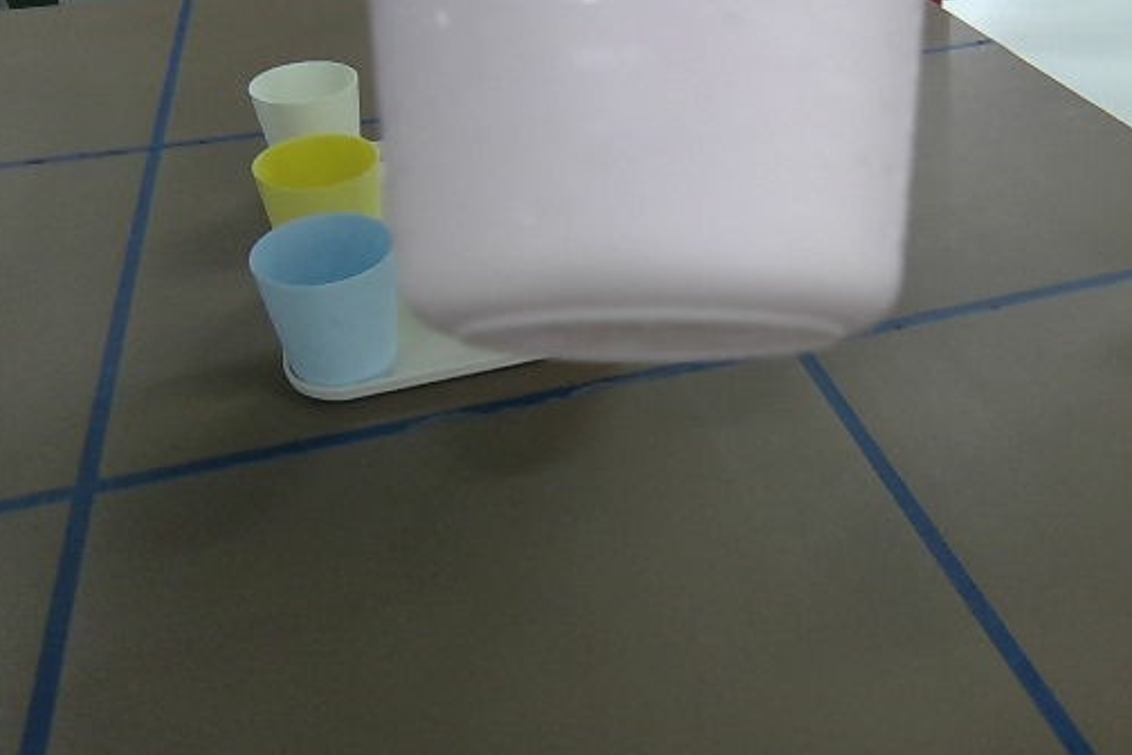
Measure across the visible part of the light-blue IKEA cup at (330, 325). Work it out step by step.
Real size ≈ 9.7 cm
Edge pixels: (316, 217), (339, 384)
Size in pixels = √((339 − 316)² + (384 − 217)²) = 169 px
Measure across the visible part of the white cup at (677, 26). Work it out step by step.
Real size ≈ 6.7 cm
Edge pixels: (373, 26), (917, 26)
Size in pixels = 917 − 373 = 544 px
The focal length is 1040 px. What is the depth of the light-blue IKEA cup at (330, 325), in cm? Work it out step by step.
Depth = focal length × real size ÷ size in pixels = 1040 × 9.7 ÷ 169 = 59.7 cm
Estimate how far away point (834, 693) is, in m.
0.44
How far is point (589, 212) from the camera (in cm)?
11.3
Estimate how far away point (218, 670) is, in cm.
44.3
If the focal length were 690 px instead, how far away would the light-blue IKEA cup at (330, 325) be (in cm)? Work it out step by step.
Depth = focal length × real size ÷ size in pixels = 690 × 9.7 ÷ 169 = 39.6 cm
